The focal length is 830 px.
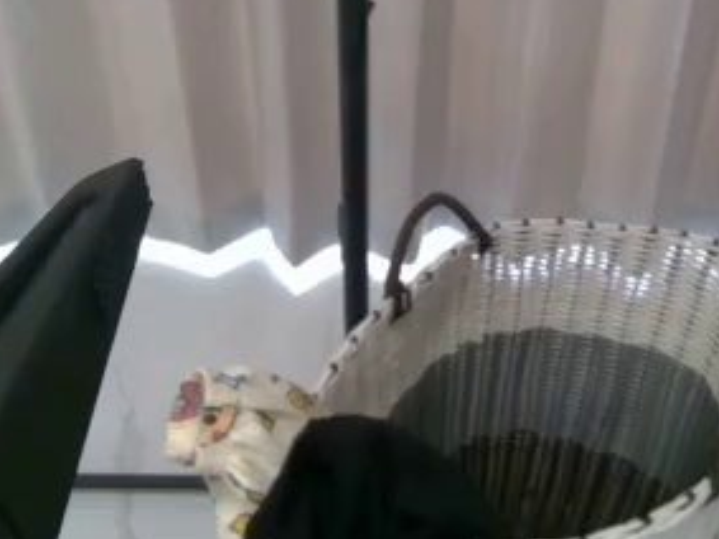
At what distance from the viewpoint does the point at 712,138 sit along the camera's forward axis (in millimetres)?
1179

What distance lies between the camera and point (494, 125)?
1.20m

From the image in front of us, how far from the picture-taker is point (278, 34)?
1099mm

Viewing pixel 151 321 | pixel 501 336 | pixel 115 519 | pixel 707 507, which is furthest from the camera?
pixel 151 321

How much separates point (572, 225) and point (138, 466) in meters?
0.69

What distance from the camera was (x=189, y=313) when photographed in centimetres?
134.4

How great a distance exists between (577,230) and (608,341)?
15.3cm

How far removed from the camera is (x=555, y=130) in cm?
118.6

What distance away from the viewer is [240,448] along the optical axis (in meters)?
0.55

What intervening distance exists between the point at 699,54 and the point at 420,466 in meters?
0.83

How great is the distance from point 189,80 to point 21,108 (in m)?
0.25

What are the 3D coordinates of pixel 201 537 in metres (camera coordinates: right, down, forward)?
(-0.197, 0.335, 1.078)

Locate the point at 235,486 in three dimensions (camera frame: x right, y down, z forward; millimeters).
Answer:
(-82, 144, 571)

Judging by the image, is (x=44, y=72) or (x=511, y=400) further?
(x=44, y=72)

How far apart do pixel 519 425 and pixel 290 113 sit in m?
0.53

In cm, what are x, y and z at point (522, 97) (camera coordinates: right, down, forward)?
(23.6, -24.9, 116.4)

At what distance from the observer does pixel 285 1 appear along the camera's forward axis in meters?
1.08

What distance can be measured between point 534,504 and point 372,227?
472 millimetres

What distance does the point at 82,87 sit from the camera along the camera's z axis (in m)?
1.19

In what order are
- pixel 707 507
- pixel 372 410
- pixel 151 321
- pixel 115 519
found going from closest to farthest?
pixel 707 507, pixel 372 410, pixel 115 519, pixel 151 321

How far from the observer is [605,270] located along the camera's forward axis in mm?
867

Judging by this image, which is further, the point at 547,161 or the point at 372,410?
the point at 547,161

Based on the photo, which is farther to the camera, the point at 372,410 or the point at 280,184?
the point at 280,184
